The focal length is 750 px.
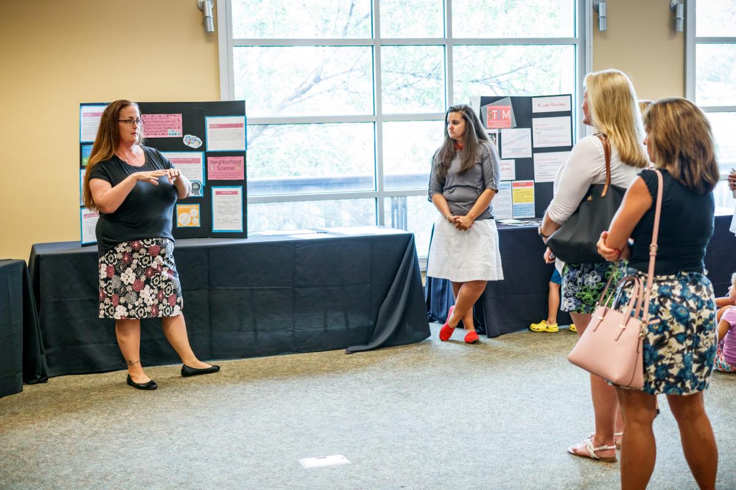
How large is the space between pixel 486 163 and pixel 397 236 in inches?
27.6

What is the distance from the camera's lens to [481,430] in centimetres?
316

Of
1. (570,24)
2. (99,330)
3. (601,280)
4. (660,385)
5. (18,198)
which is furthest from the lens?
(570,24)

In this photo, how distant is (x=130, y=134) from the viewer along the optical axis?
3.77m

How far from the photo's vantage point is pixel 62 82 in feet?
16.8

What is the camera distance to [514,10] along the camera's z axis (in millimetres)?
6059

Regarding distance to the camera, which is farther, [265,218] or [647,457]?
[265,218]

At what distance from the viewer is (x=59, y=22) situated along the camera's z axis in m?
5.09

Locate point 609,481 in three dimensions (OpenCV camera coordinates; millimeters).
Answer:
(828, 811, 2584)

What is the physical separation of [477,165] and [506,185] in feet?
2.99

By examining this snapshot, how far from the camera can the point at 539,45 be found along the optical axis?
6.13m

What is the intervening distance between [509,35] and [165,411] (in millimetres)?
4100

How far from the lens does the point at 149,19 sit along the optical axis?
5242 mm

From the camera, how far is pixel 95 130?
4430 mm

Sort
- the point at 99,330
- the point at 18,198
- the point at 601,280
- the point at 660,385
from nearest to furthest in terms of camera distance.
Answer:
1. the point at 660,385
2. the point at 601,280
3. the point at 99,330
4. the point at 18,198

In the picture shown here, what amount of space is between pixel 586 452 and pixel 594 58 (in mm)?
4217

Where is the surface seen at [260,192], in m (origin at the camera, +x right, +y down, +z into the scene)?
(-0.81, -0.40, 5.69)

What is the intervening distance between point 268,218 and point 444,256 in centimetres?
161

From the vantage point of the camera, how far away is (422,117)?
590 cm

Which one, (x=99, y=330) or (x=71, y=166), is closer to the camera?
(x=99, y=330)

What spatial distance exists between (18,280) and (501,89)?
3900 mm

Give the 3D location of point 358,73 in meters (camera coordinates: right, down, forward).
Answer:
(-0.07, -1.32, 5.79)

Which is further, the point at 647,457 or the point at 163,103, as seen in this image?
the point at 163,103
